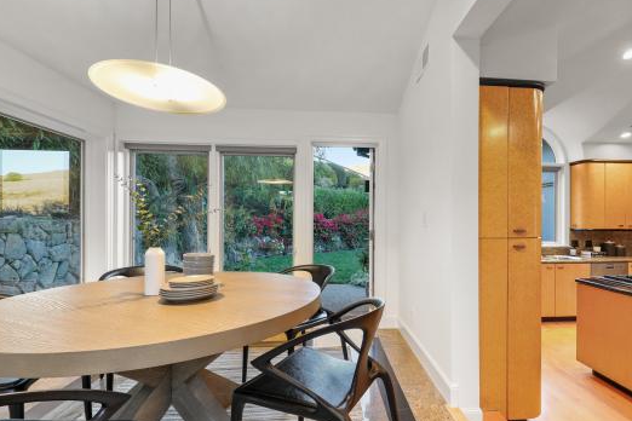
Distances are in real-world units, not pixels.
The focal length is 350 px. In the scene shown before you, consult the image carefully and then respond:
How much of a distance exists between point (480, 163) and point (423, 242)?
0.83 meters

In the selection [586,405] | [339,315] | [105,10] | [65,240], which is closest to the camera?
[339,315]

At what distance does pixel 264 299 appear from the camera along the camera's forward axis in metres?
1.53

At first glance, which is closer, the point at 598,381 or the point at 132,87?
the point at 132,87

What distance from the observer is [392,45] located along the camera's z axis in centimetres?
295

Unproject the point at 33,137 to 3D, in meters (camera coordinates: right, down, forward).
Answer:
(-2.17, -0.56, 3.16)

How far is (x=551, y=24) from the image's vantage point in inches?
81.7

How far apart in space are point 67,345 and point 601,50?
424cm

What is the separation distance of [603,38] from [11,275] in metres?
4.96

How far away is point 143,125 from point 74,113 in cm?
63

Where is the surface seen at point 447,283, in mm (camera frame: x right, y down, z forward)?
(825, 454, 2056)

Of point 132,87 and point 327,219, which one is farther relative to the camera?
point 327,219

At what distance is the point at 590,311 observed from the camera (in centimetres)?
254

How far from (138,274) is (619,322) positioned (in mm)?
3519

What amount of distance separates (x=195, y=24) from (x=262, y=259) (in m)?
2.26

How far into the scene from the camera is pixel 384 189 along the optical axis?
3.75m

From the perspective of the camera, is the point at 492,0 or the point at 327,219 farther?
the point at 327,219

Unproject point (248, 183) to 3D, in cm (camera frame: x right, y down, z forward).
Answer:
(-67, -28, 400)

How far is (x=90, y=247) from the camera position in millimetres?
3741

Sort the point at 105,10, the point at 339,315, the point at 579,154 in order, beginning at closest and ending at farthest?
the point at 339,315 → the point at 105,10 → the point at 579,154

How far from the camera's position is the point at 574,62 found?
10.2 ft

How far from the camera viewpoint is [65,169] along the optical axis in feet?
11.5

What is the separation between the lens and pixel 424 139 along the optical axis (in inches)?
104
